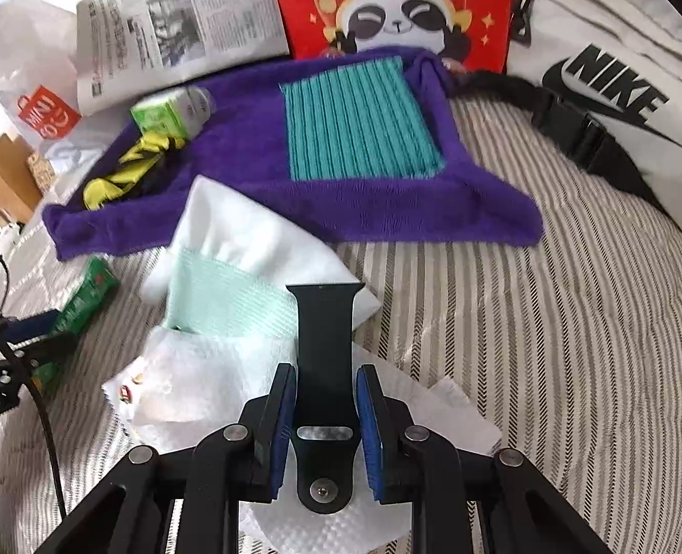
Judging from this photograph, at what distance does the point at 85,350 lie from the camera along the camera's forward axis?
6.39 inches

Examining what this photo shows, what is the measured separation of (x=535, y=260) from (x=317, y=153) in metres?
0.14

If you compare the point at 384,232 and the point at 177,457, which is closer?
the point at 177,457

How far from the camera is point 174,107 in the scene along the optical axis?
233 millimetres

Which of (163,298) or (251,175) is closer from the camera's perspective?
(163,298)

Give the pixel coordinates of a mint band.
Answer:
(228, 294)

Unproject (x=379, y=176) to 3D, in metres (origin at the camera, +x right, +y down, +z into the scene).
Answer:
(0.021, -0.055, 0.163)

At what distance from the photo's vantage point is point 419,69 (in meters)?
0.24

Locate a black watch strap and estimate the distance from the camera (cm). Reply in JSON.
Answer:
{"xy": [324, 349], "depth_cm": 11.9}

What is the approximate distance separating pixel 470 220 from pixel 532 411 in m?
0.10

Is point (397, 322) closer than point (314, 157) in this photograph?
Yes

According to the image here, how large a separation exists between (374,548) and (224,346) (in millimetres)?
109

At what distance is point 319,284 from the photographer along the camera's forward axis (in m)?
0.13

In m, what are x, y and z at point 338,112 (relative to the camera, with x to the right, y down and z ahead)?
(0.000, -0.107, 0.183)

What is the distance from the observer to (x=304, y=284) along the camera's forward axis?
0.428ft

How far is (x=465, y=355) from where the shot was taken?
0.13 meters

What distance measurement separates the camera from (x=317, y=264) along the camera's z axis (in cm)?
14.4

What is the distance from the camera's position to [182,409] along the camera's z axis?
0.11 meters

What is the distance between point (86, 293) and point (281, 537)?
216mm
